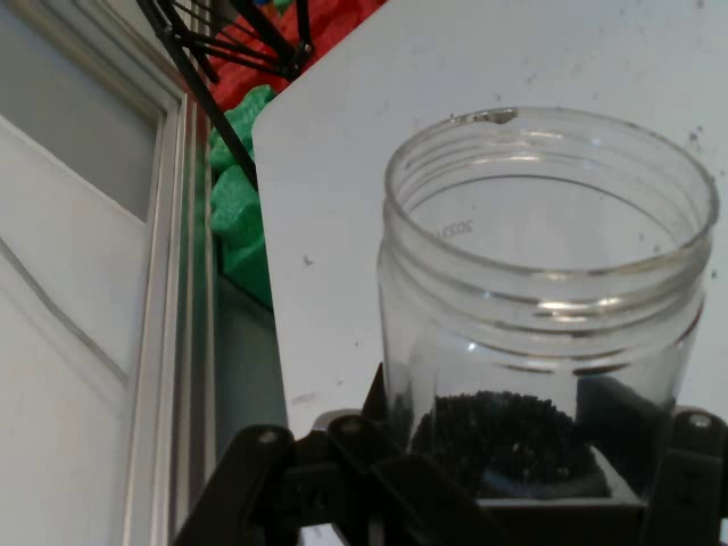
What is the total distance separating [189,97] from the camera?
100.8 cm

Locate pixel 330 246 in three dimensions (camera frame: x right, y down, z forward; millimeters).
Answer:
(-26, -21, 531)

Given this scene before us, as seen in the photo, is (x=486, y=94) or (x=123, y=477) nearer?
(x=486, y=94)

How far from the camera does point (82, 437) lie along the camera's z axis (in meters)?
0.58

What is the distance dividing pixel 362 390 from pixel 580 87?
244 mm

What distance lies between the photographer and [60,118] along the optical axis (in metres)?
0.82

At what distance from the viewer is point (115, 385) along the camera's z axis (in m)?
0.63

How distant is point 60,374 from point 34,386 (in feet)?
0.10

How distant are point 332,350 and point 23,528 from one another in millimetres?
258

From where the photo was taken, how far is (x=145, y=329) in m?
0.67

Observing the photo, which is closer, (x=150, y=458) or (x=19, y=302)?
(x=150, y=458)

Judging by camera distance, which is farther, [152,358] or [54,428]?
[152,358]

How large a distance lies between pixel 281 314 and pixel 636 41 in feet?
1.01

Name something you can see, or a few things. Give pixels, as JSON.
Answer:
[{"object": "jar", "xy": [544, 307]}]

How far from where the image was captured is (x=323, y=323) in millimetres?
483

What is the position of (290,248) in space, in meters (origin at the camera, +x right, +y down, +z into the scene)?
(-0.060, -0.020, 0.564)

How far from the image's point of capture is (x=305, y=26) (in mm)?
853

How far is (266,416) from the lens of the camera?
0.81m
